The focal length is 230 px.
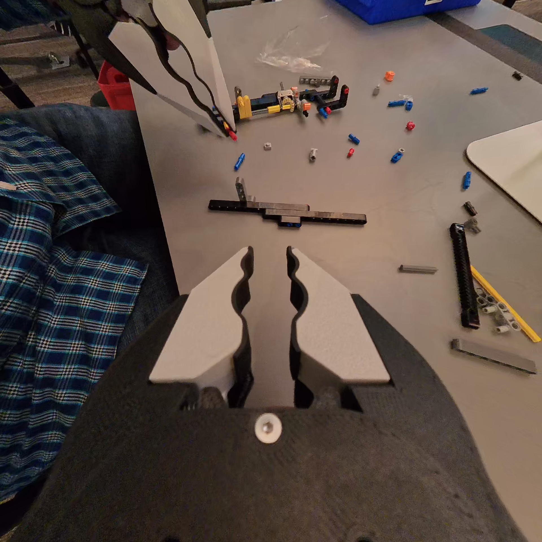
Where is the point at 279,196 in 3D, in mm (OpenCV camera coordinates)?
(9, -81, 246)

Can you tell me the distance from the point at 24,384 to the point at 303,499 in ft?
0.84

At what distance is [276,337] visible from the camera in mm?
181

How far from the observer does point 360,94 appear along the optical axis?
33.1cm

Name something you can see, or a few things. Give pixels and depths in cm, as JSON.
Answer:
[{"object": "black beam assembly", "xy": [287, 211], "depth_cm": 22.7}, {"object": "black toothed rack", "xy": [465, 275], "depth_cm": 19.5}, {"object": "red pin", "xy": [233, 135], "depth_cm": 21.8}, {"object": "blue bin", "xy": [410, 8], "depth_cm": 43.3}]

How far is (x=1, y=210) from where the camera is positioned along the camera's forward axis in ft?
0.52

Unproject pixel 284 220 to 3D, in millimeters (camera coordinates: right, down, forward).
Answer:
(14, -49, 222)

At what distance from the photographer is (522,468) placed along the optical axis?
144mm

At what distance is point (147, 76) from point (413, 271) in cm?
27.8

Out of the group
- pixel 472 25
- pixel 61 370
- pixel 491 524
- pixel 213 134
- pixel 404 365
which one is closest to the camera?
pixel 491 524

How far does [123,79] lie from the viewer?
125.6 centimetres

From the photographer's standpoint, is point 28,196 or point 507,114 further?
point 507,114

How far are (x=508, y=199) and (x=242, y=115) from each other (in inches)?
12.64

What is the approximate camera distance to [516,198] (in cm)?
23.9

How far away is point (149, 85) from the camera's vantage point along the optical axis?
0.611 feet

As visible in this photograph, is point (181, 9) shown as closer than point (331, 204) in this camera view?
Yes

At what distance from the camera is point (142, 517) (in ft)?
0.12

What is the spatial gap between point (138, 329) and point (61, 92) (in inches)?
88.32
